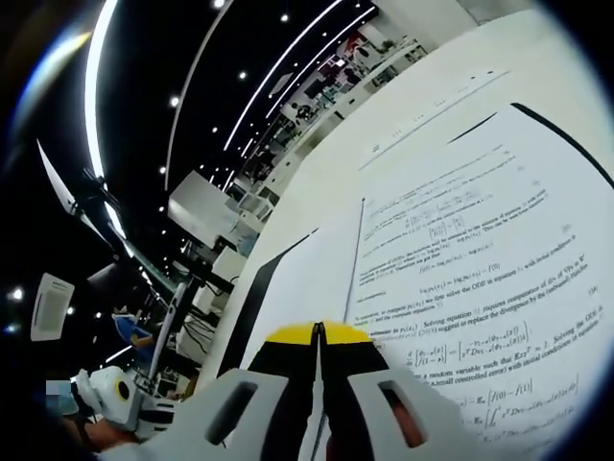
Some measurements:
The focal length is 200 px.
Of the spot at pixel [436, 232] and the spot at pixel [379, 115], the more remote from the camera is the spot at pixel [379, 115].
In the real scene, the spot at pixel [173, 207] and the spot at pixel [192, 353] are separated by 384.9 cm, point to point.
From the camera's viewpoint, the farther of the spot at pixel [448, 375] and the spot at pixel [391, 197] is the spot at pixel [391, 197].
The distance between the camera and the spot at pixel [360, 327] comes out to 11.9 cm.
The spot at pixel [436, 232] lies at a distance from the spot at pixel [391, 197] of about 7.3 cm.
From the lens, the spot at pixel [173, 207] is about 385.4 cm away.
